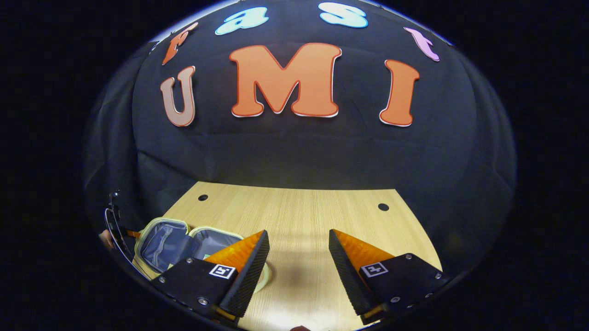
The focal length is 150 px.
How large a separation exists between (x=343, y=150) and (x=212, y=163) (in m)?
0.568

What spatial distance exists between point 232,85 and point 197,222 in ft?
1.935

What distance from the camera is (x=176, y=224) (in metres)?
0.365

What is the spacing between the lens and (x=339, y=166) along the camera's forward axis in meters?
0.563

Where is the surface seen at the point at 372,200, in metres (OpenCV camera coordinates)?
(0.340, 0.153, 0.584)

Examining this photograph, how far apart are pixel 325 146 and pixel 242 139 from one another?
309 millimetres

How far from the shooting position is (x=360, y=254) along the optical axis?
9.3 centimetres

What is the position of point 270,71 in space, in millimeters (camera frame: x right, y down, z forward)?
(-80, -347, 357)

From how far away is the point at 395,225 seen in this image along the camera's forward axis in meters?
0.436

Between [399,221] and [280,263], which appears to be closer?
[280,263]

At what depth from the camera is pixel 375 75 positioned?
1.071ft

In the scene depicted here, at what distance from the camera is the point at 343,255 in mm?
97

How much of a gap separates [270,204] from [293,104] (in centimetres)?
43.2

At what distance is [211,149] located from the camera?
556 millimetres

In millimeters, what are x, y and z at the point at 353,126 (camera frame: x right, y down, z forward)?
(192, -168, 454)

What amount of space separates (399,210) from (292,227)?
466 millimetres

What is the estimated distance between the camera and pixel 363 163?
0.543 meters

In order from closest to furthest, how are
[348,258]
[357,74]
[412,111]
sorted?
[348,258], [357,74], [412,111]

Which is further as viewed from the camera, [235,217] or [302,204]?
[302,204]

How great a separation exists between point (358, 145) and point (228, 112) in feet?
1.609

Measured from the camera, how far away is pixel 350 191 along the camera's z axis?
64.3 cm

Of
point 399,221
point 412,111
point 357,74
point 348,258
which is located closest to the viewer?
point 348,258

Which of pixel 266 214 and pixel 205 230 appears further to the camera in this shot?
pixel 266 214
